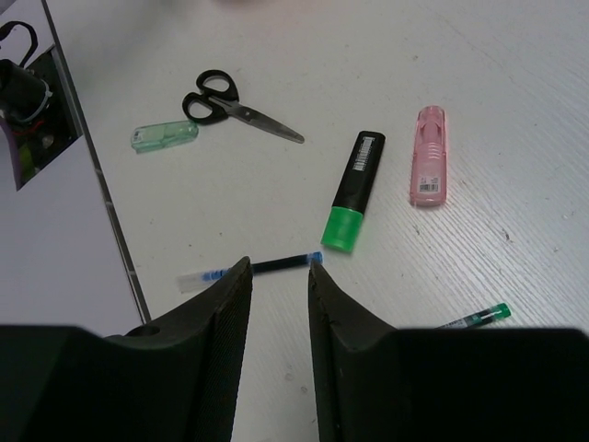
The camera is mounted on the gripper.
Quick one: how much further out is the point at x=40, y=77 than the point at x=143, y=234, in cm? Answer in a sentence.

The point at x=40, y=77 sits 15.7 centimetres further back.

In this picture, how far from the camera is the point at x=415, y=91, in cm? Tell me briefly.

About 31.4 centimetres from the camera.

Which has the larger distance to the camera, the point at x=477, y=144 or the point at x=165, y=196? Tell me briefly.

The point at x=165, y=196, by depth.

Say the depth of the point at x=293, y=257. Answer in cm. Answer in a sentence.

It's roughly 30.6 centimetres from the lens.

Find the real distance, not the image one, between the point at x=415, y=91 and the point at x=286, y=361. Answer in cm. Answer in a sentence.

They're about 25.3 centimetres apart.

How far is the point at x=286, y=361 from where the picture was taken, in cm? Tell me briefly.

Somewhere near 28.7 centimetres.

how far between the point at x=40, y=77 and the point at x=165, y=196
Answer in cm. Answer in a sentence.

That's roughly 34.7 centimetres.

